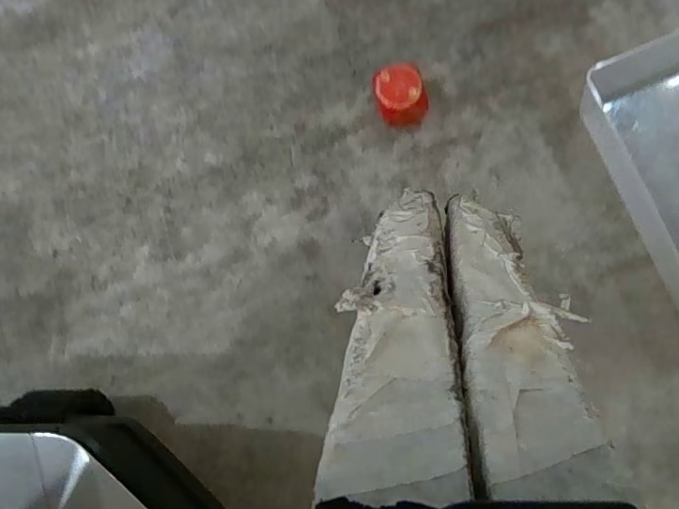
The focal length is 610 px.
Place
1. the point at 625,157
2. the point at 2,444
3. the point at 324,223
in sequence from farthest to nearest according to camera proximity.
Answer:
the point at 324,223, the point at 625,157, the point at 2,444

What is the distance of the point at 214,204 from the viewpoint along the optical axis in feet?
2.126

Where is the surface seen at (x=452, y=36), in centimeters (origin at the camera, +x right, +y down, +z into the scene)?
(12.0, -23.2, 63.4)

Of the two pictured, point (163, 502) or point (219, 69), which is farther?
point (219, 69)

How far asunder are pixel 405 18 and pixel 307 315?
332 mm

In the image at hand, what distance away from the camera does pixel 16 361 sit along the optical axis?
65.8cm

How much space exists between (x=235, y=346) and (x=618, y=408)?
38.3 centimetres

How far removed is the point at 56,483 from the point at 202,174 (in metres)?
0.356

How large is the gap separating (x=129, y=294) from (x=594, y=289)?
1.558ft

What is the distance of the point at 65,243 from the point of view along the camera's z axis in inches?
26.25

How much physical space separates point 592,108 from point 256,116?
0.341 metres

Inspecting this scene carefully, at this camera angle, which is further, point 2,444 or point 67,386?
point 67,386

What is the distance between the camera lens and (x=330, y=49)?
2.138 ft

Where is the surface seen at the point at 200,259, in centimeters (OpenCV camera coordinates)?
(-14.2, 0.6, 64.3)

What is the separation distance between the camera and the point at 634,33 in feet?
1.996

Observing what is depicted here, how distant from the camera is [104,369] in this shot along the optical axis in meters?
0.643

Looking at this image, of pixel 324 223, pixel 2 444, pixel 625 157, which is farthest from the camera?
pixel 324 223

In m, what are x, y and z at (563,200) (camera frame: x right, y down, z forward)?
(0.227, -0.054, 0.597)

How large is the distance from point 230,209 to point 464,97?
0.271 m

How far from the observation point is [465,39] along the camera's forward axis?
24.87 inches

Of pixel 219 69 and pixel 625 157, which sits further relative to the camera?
pixel 219 69

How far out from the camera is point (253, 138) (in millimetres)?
651

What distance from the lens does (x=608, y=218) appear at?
588mm
